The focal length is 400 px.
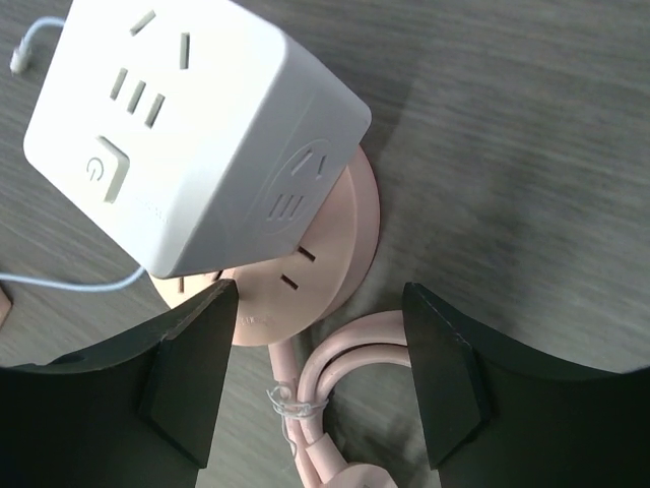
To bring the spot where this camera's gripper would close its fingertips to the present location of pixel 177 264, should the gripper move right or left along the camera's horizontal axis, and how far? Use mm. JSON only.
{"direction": "left", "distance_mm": 30}

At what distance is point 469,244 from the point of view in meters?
0.147

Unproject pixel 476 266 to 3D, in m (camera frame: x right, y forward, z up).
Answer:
(0.055, 0.146, -0.009)

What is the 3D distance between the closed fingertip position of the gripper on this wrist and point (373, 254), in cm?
2.7

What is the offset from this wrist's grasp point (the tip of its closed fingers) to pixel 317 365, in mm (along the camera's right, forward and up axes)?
(-1, 12, -32)

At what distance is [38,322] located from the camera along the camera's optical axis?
0.816 feet

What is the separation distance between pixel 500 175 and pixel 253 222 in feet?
0.297

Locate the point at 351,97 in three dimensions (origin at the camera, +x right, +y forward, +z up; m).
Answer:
(0.007, 0.105, 0.039)

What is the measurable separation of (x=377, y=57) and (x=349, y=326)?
0.106m

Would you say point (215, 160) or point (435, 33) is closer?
point (215, 160)

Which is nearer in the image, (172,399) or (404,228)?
(172,399)

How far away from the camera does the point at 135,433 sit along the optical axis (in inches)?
2.82

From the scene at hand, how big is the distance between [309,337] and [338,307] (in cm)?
2.0

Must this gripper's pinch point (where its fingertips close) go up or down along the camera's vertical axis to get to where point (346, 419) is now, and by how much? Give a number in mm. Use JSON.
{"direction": "down", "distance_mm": 59}

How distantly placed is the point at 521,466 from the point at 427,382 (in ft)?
0.165

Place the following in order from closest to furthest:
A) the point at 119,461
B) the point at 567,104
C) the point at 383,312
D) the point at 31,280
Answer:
the point at 119,461, the point at 567,104, the point at 383,312, the point at 31,280

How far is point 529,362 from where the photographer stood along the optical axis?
73 mm

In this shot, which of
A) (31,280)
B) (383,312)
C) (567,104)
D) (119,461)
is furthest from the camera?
(31,280)

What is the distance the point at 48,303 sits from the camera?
243 millimetres

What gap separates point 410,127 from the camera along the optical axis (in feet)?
0.494

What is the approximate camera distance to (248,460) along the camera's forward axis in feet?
0.642

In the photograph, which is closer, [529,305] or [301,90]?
[301,90]

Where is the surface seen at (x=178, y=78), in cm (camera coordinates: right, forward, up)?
(-3.1, 8.1, 3.4)

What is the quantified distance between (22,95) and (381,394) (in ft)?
0.857

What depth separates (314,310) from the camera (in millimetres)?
143

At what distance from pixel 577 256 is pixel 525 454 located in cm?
9.3

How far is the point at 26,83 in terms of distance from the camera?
23.1 cm
